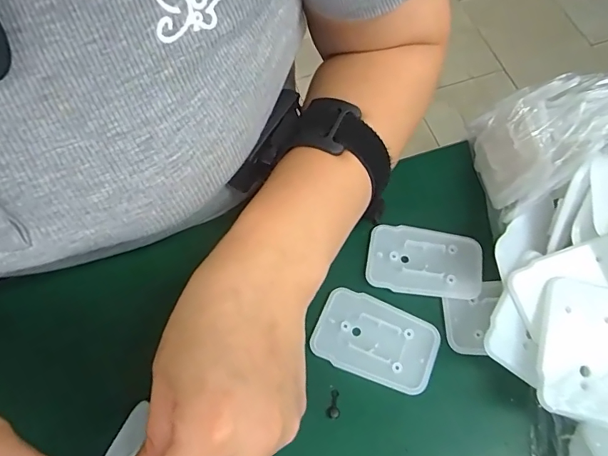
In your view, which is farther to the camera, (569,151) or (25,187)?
(569,151)

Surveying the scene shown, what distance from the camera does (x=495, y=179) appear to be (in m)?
0.27

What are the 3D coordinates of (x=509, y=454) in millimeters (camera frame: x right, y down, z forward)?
(109, 120, 233)

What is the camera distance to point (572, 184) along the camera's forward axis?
23.1 cm

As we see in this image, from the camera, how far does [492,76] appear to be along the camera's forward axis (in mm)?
1228

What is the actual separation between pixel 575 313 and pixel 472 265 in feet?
0.21

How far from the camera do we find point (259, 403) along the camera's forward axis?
0.567ft

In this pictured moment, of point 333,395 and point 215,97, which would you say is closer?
point 215,97

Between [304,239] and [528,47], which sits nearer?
[304,239]

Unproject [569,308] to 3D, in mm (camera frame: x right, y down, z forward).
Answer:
(137, 42, 224)

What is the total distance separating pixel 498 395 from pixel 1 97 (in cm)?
26.4

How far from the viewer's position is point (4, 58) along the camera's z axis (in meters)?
0.14

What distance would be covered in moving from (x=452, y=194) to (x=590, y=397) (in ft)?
0.50

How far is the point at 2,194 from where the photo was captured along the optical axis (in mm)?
165

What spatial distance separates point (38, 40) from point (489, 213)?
258 mm

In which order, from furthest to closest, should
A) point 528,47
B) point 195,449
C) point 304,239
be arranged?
point 528,47
point 304,239
point 195,449

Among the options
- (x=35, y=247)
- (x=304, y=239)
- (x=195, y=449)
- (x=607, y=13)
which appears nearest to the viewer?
(x=195, y=449)

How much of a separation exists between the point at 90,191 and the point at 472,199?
0.24m

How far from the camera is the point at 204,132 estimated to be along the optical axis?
184 millimetres

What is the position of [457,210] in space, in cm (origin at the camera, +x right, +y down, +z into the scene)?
(10.7, -1.2, 30.7)

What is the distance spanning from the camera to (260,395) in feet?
0.57

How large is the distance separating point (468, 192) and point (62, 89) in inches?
9.81

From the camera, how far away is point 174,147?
0.18m
